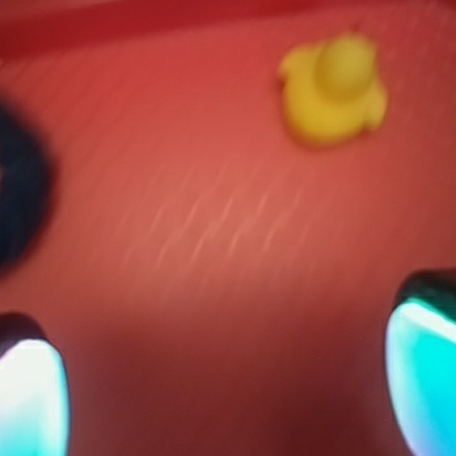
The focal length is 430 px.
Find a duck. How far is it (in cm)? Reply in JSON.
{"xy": [333, 89], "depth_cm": 12.4}
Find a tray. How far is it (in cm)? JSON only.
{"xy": [211, 273], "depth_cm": 13.1}
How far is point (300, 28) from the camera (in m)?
0.146
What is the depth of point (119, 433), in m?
0.122
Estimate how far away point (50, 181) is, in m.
0.134
